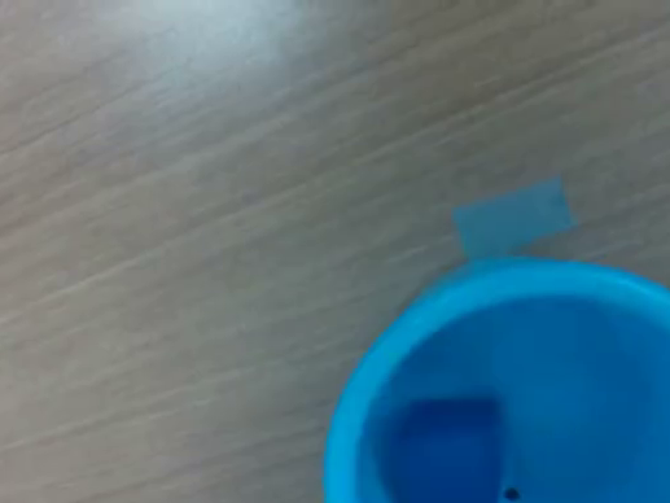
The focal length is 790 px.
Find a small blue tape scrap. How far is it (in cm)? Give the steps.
Position in the image: (496, 226)
Edges: (460, 238), (567, 205)
Span in pixels = √((567 - 460)² + (238 - 205)²) = 112 px
Physical span ≈ 3.3 cm
Depth = focal length × physical span / span in pixels = 790 × 3.3 / 112 = 23.3 cm
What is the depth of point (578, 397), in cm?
24.3
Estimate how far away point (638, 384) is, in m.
0.232
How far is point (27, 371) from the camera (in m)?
0.257
